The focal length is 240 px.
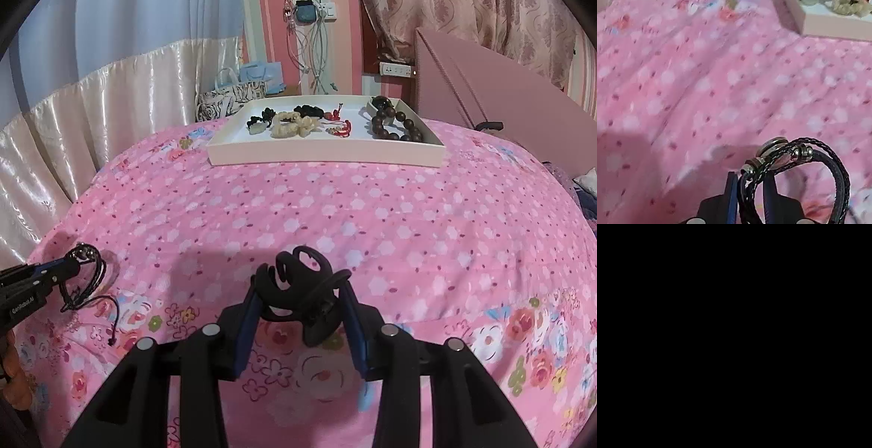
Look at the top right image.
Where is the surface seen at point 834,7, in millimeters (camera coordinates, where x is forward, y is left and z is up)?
(346, -162, 175)

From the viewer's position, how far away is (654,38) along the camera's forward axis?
27.3 centimetres

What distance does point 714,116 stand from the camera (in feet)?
0.655

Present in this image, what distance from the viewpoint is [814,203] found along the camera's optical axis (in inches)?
5.85

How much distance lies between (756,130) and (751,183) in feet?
0.267

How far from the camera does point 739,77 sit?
231mm

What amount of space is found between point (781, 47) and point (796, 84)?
0.066m

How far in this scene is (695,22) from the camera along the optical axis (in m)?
0.273

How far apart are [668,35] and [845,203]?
0.836 ft

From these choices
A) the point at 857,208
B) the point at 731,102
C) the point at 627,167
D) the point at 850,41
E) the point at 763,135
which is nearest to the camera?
the point at 857,208

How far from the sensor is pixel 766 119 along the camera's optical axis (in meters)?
0.198

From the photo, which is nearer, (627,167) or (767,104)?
(627,167)

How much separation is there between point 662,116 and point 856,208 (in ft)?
0.548

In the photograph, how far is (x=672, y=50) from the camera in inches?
9.40

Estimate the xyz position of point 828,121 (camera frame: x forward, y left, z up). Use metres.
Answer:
(0.198, -0.081, -0.008)

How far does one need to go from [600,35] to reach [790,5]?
0.281m

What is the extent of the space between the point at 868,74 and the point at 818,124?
0.366ft

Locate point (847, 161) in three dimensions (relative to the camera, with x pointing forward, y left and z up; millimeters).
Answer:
(170, -88, -39)

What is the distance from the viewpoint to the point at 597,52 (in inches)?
10.37

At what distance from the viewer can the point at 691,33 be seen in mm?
265

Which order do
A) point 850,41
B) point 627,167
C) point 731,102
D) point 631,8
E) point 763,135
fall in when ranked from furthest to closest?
1. point 631,8
2. point 850,41
3. point 731,102
4. point 763,135
5. point 627,167

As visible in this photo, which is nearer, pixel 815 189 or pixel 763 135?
pixel 815 189

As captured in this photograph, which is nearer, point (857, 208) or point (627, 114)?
point (857, 208)
